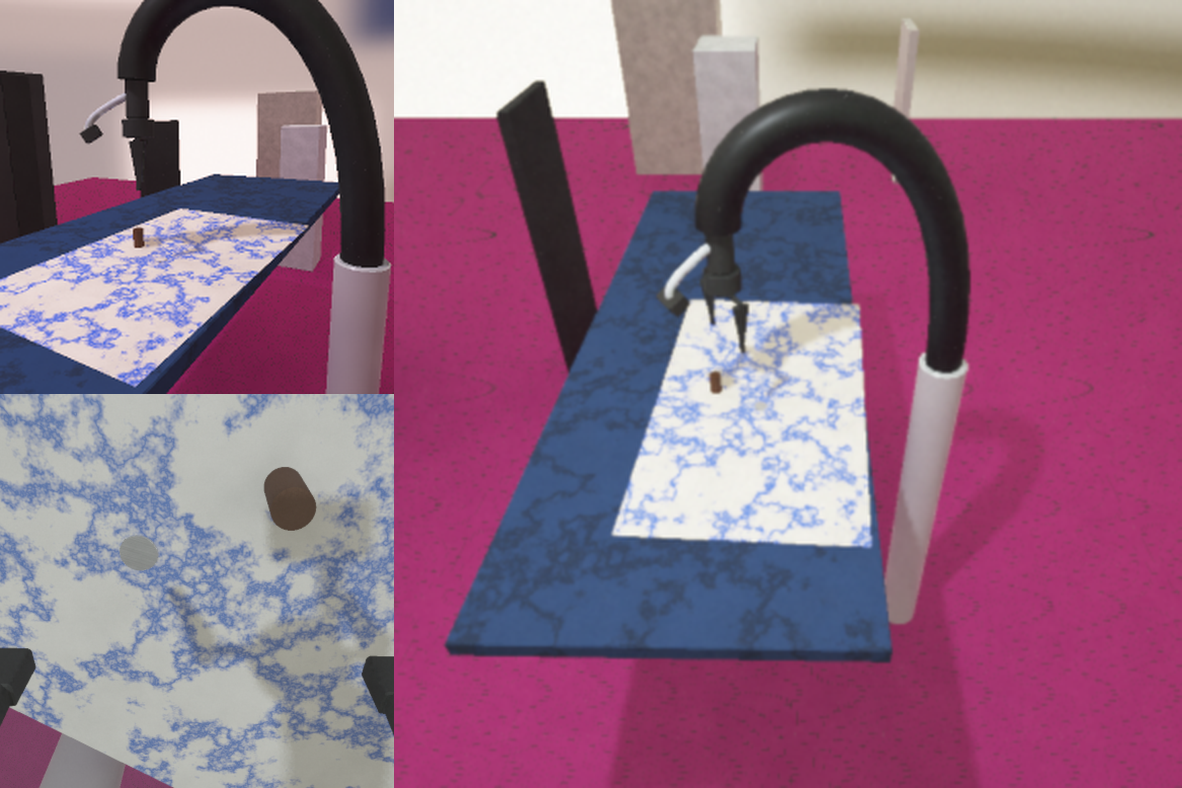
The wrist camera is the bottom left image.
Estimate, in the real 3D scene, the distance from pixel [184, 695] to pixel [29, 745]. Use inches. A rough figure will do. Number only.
63

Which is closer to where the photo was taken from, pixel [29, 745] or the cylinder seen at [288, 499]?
cylinder seen at [288, 499]

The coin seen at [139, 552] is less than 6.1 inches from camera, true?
No

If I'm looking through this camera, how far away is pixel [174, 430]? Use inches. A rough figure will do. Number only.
8

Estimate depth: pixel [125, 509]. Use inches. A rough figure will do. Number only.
9

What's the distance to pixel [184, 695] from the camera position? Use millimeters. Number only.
313

